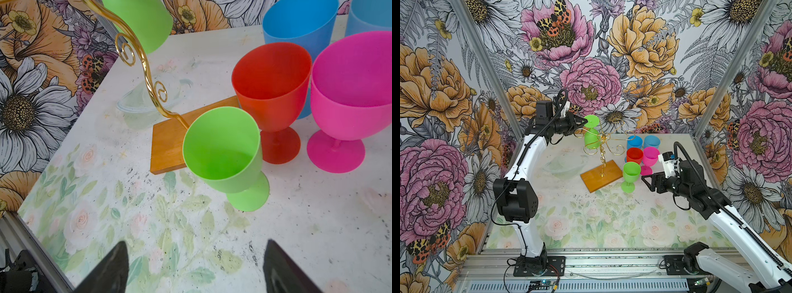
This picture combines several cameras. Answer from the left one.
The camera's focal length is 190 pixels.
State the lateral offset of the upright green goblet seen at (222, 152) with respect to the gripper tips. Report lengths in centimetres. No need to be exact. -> right: 4 centimetres
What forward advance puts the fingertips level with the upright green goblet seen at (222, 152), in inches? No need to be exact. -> 7 inches
